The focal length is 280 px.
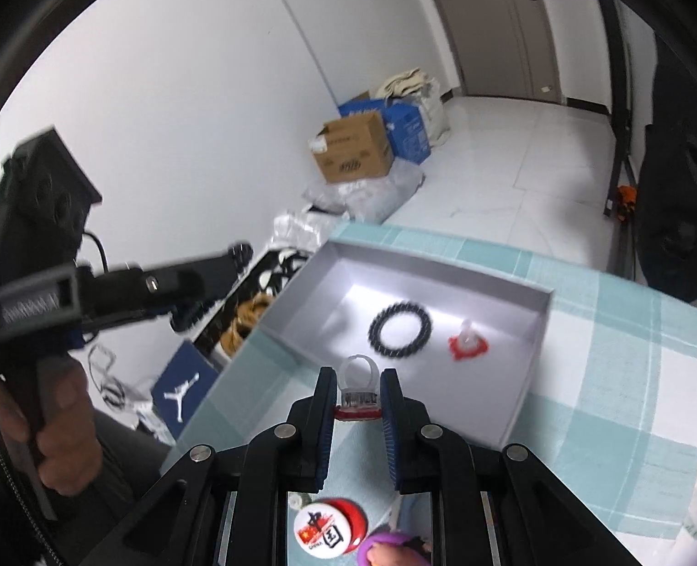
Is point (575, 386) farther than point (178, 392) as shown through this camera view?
No

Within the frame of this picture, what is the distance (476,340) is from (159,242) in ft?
3.01

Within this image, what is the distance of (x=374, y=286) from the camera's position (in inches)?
9.89

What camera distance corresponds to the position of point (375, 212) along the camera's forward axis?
3.185ft

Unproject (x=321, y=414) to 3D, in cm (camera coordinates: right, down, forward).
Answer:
(-0.9, 4.2, 8.4)

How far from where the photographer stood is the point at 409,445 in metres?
0.07

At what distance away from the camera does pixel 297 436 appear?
0.07 meters

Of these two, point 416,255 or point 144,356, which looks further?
point 144,356

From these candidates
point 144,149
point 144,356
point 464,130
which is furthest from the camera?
point 464,130

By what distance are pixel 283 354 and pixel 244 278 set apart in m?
0.82

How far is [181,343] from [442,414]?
0.94m

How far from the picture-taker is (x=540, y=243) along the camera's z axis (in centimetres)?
70.8

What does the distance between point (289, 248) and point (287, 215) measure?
0.406ft

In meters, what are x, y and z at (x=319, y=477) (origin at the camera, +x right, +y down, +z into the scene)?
(-0.008, 0.053, 0.064)

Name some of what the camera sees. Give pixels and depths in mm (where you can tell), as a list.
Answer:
- round badge (329,528): 127 mm
- grey box (526,379)
- red ring (467,341)
- clear ring (359,383)
- checked cloth (626,398)

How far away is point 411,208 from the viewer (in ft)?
3.36

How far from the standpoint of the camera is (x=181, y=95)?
63.1cm

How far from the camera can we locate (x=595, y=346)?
14.6cm
